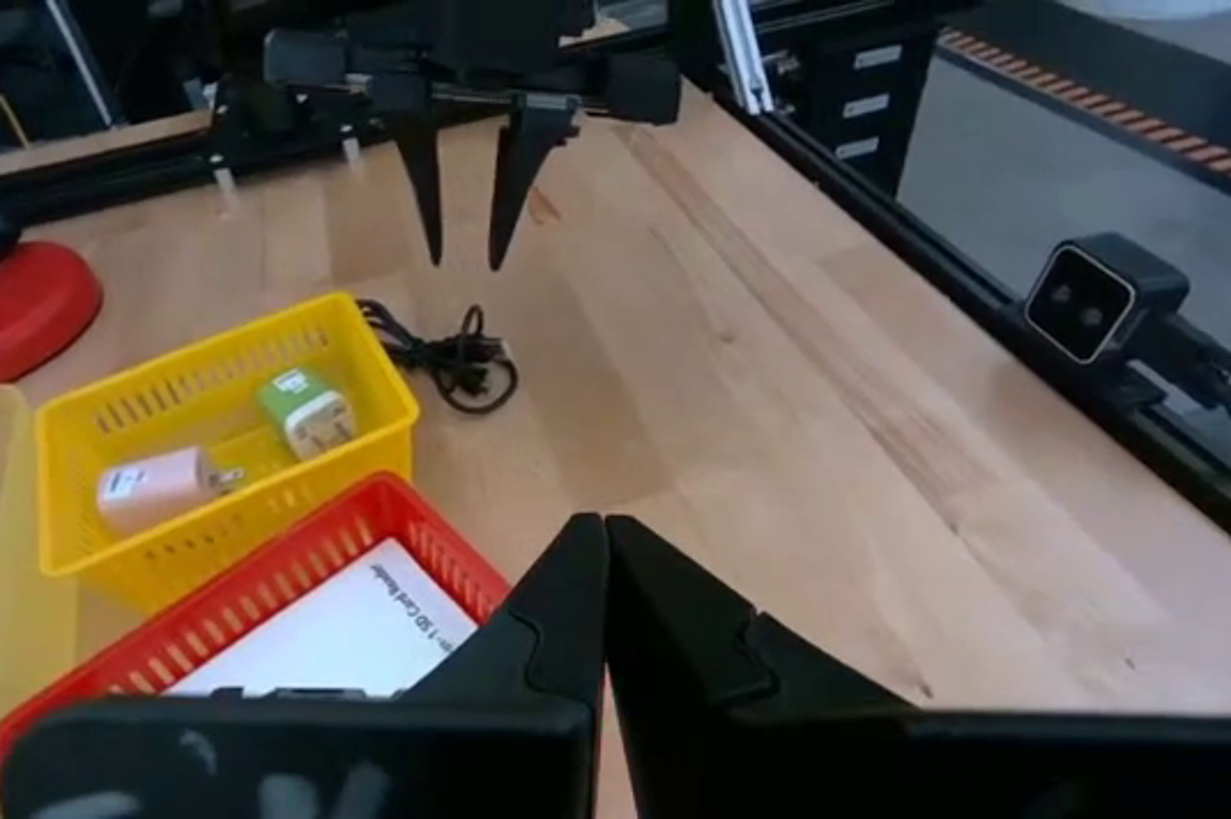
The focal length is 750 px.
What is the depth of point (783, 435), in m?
0.346
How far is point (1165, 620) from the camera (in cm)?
26.4
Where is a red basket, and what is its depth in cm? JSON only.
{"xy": [378, 514], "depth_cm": 28.7}
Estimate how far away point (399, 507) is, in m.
0.282
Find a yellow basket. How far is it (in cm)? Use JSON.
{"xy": [169, 406], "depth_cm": 35.9}
